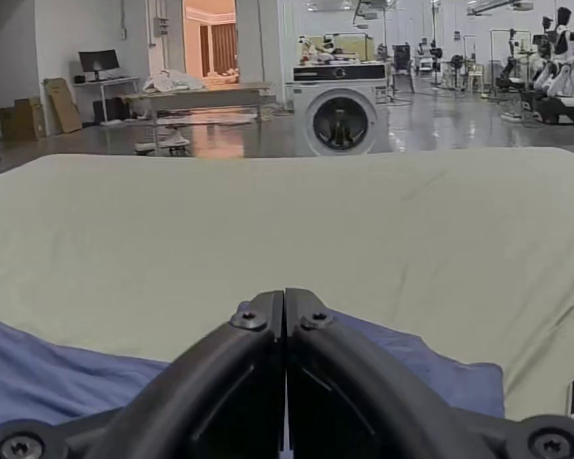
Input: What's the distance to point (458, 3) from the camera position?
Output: approx. 6.50 m
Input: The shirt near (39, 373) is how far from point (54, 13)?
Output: approx. 6.39 m
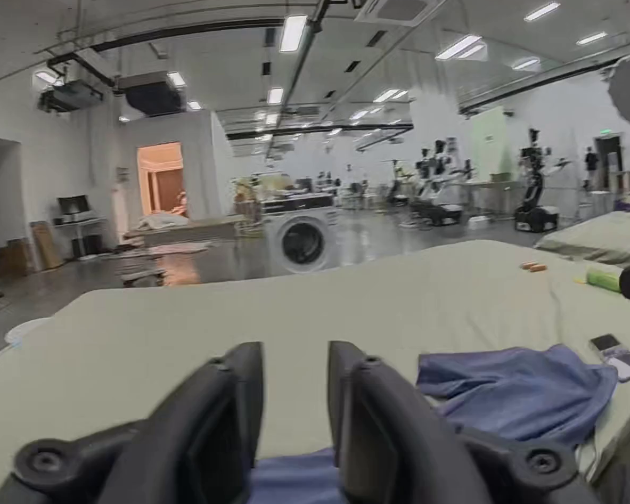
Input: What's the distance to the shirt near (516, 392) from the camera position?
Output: approx. 0.41 m
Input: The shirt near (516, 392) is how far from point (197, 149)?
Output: approx. 7.35 m
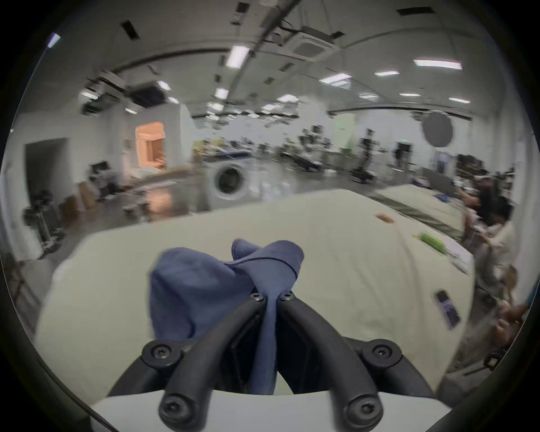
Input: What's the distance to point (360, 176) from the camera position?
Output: approx. 3.86 m
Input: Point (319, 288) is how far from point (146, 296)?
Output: approx. 0.49 m
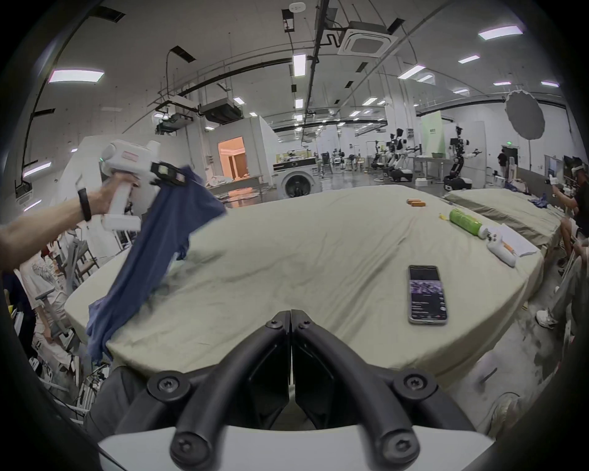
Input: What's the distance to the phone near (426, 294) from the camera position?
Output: approx. 0.25 m
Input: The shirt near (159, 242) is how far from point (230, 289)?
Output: approx. 0.24 m
